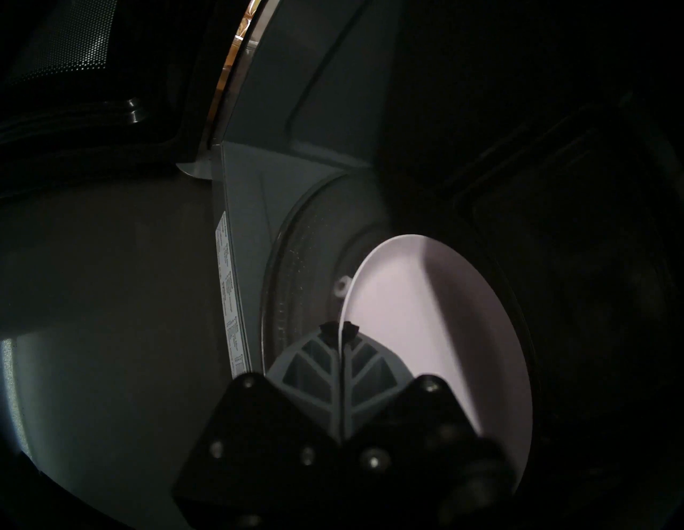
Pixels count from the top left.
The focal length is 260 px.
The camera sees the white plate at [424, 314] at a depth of eight inches.
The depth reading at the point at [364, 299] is seven inches.
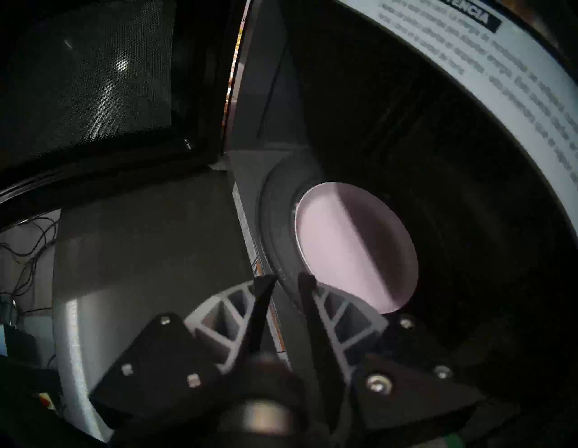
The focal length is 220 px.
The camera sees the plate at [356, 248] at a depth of eleven inches.
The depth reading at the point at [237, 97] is ten inches.
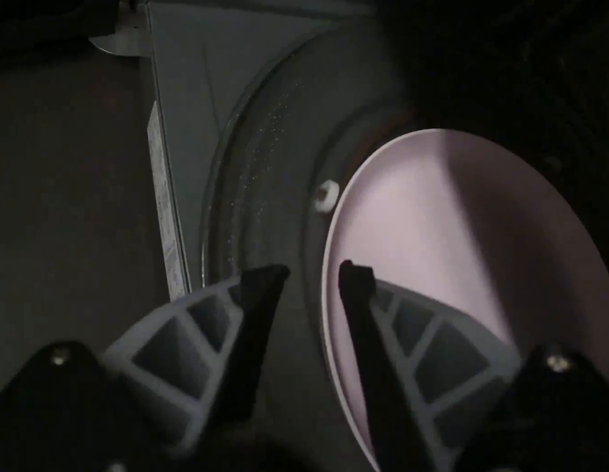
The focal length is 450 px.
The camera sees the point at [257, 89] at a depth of eight inches.
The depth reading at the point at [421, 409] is three inches.
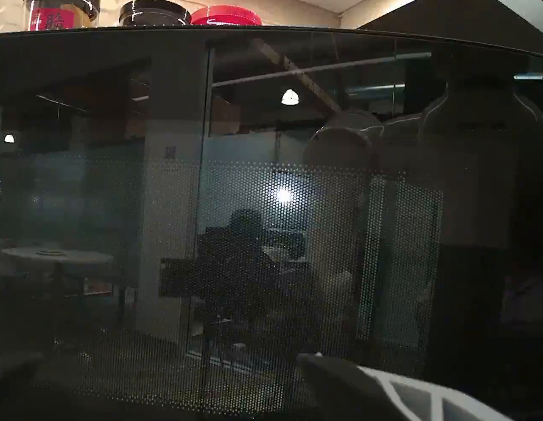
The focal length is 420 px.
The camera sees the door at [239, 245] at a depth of nine inches.
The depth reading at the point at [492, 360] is nine inches.
